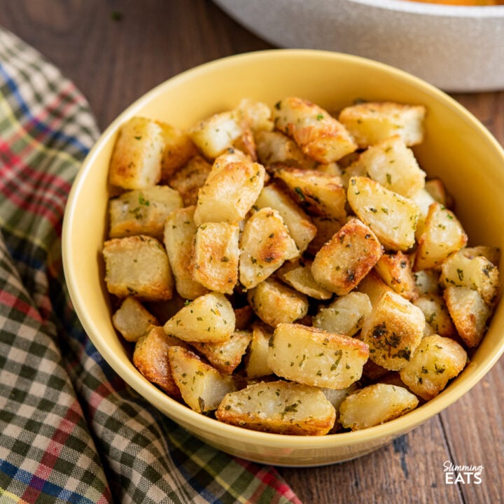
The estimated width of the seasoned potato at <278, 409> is 0.019 meters.
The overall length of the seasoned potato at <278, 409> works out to 0.042 meters.
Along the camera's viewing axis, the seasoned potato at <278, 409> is 0.390 meters out.
